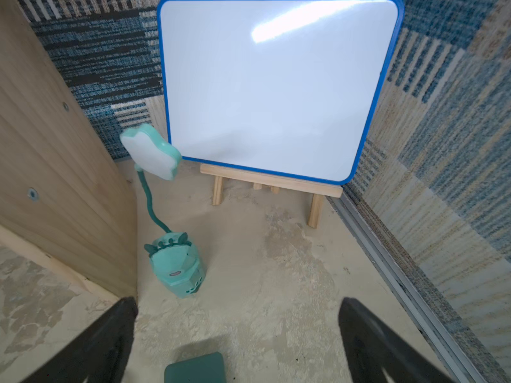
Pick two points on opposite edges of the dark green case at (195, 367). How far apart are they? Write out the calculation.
Actual size ≈ 6.9 cm
Endpoints: (166, 367), (224, 367)
Apparent size = 224 - 166 = 58 px
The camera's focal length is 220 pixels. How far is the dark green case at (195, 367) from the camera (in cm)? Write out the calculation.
Depth = focal length × actual size / apparent size = 220 × 6.9 / 58 = 26.2 cm
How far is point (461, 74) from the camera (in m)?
0.233
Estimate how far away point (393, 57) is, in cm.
30.0
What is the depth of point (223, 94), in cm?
31.5
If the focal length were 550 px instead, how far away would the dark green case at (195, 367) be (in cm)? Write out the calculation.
Depth = focal length × actual size / apparent size = 550 × 6.9 / 58 = 65.4 cm
